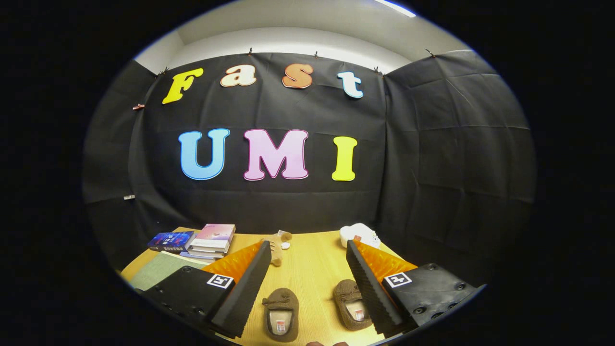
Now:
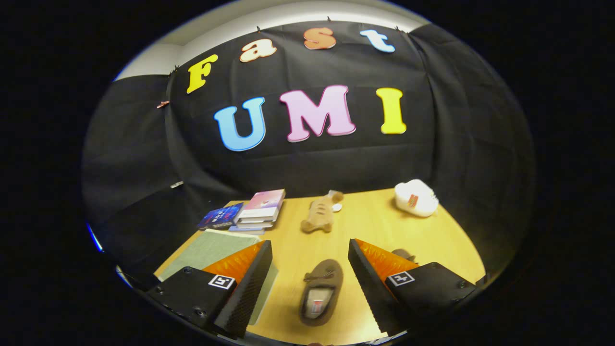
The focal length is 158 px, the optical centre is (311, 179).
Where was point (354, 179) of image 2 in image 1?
[301, 220]
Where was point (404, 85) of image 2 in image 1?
[361, 133]
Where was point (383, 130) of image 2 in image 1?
[333, 177]
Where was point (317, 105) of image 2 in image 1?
[277, 147]
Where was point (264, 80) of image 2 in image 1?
[235, 111]
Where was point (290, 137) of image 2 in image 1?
[246, 175]
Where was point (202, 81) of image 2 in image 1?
[180, 95]
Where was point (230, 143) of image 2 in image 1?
[188, 169]
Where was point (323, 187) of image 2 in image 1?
[270, 227]
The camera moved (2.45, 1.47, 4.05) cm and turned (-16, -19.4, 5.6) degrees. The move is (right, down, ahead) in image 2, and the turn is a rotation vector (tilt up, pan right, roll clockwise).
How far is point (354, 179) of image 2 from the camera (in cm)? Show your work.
In image 1: (301, 220)
Lens distortion: too large to triangulate
Estimated depth: about 87.9 cm
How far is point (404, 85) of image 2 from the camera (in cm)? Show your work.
In image 1: (361, 133)
Lens distortion: too large to triangulate
Estimated depth: about 64.0 cm
